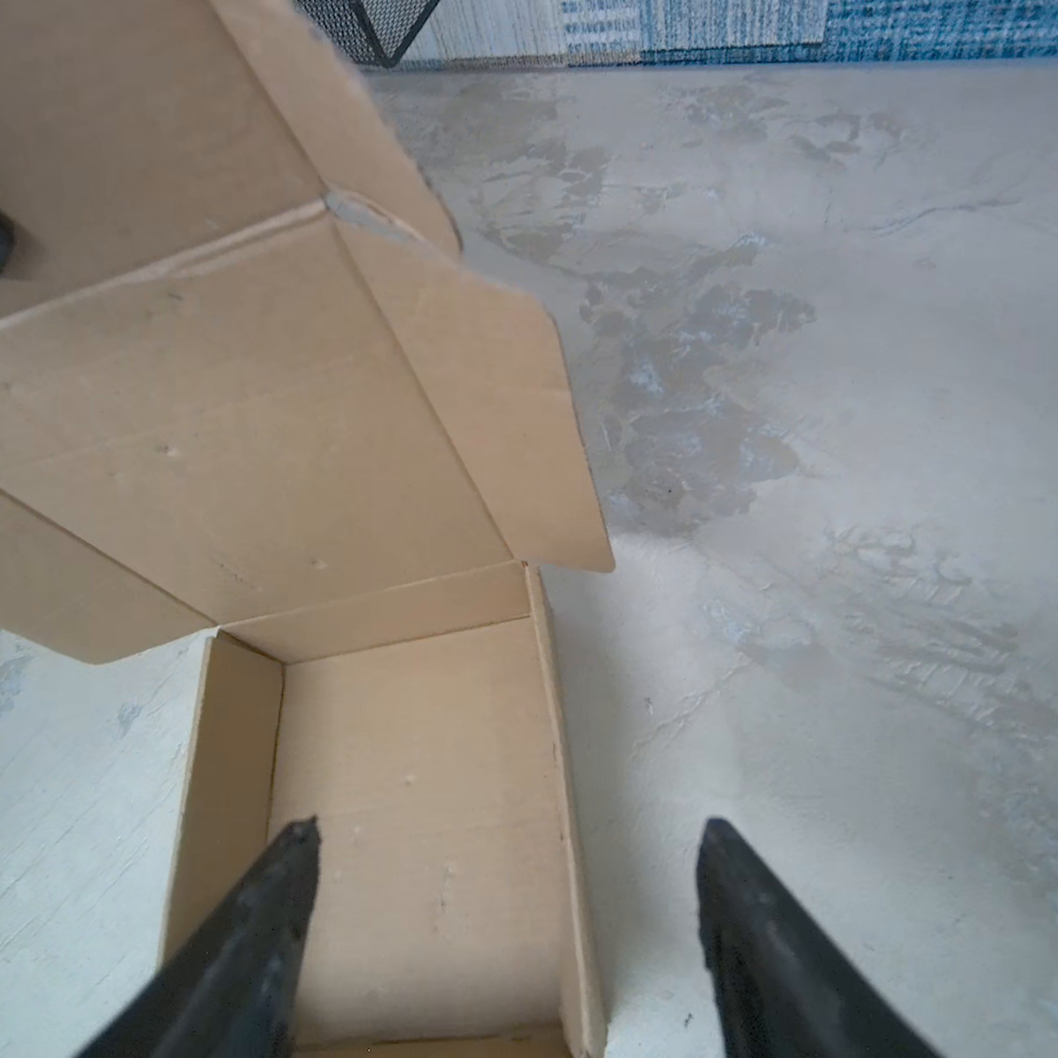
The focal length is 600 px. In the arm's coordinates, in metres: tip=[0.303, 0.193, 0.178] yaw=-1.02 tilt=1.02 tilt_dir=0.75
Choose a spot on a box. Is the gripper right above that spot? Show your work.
Box: at (240, 424)
Where the gripper would land: (628, 876)
Offset right in the picture ≈ -0.075 m
Offset up in the picture ≈ 0.101 m
Picture right, in the arm's axes = (cos(yaw), sin(yaw)) = (cos(-1.02), sin(-1.02)) = (0.523, -0.852)
Picture up, in the arm's axes = (-sin(yaw), cos(yaw)) = (0.852, 0.523)
Move = offset right × picture right + offset up × picture up = -0.075 × (0.523, -0.852) + 0.101 × (0.852, 0.523) = (0.047, 0.117) m
Target = tip + move = (0.303, 0.193) + (0.047, 0.117) = (0.350, 0.310) m
Length of the move = √(0.047² + 0.117²) = 0.126 m
Lined up (within 0.02 m)? 0.126 ≥ 0.02, so no
